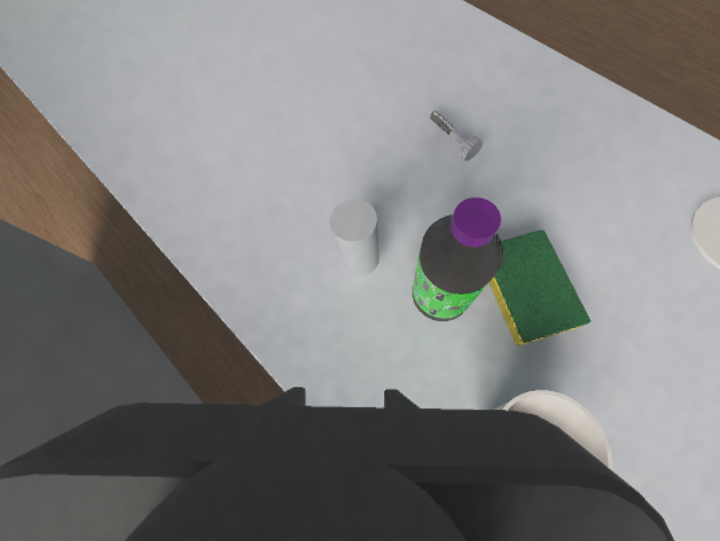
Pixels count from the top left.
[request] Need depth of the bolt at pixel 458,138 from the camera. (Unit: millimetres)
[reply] 427 mm
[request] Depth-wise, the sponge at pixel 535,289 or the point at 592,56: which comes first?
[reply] the sponge at pixel 535,289
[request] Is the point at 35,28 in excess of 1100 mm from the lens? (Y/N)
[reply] N
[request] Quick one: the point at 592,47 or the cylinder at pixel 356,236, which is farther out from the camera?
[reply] the point at 592,47
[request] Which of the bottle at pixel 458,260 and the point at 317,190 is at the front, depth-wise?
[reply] the bottle at pixel 458,260
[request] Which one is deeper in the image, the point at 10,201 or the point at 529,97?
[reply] the point at 10,201
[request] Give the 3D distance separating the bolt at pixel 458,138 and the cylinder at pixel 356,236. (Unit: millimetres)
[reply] 214 mm
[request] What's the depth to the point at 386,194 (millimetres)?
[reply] 428 mm
